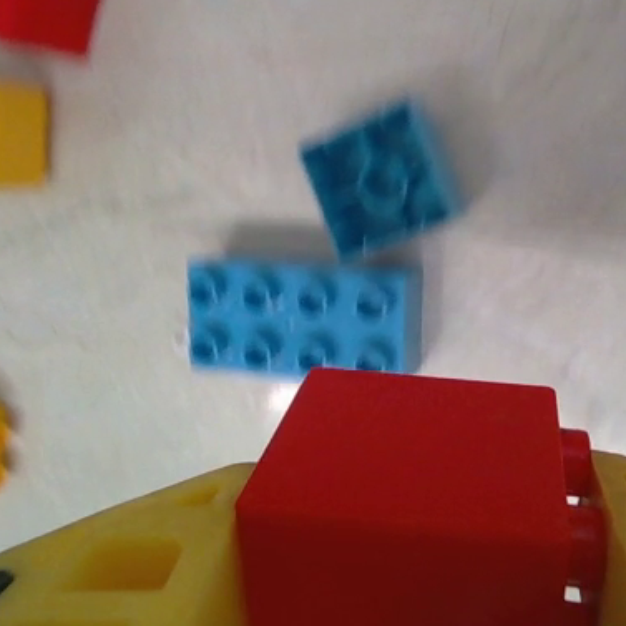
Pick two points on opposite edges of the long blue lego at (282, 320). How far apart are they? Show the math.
True size ≈ 6.5 cm
Edges: (190, 315), (421, 328)
Size in pixels = √((421 - 190)² + (328 - 315)²) = 231 px
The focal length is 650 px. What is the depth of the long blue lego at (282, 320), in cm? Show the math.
Distance = focal length × true size / size in pixels = 650 × 6.5 / 231 = 18.3 cm
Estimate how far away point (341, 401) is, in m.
0.091
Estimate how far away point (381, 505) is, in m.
0.072
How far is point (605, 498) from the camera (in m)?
0.076
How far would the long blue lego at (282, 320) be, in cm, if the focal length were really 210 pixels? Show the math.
Distance = focal length × true size / size in pixels = 210 × 6.5 / 231 = 5.9 cm
